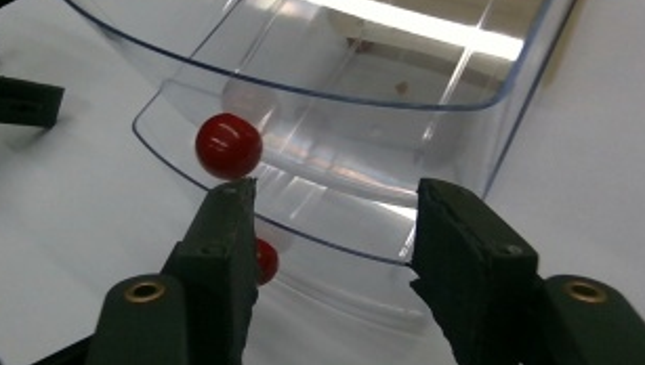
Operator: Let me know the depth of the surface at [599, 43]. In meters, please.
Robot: 0.277
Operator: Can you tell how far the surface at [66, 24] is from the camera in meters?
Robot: 0.331
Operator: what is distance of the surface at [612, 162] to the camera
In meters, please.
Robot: 0.220
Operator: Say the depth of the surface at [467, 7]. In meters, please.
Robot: 0.293
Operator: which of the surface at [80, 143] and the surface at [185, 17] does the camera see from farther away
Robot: surface at [185, 17]
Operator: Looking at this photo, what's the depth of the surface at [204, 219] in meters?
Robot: 0.084
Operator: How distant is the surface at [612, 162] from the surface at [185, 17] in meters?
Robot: 0.279
